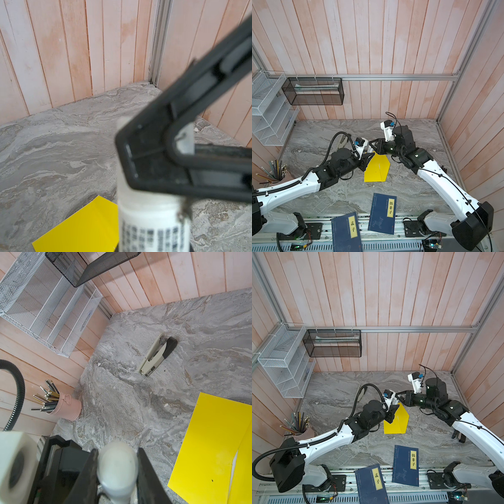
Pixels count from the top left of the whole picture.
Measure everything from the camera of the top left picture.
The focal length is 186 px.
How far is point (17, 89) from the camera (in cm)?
47.5
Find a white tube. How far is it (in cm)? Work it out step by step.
Position in the image: (151, 229)
Edge pixels: (119, 232), (189, 232)
Size in pixels = 189 - 119 = 70 px
True size: about 2.3 cm
Depth = focal length * true size / size in pixels = 186 * 2.3 / 70 = 6.1 cm
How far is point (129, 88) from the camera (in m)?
0.701
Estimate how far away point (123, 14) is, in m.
0.580
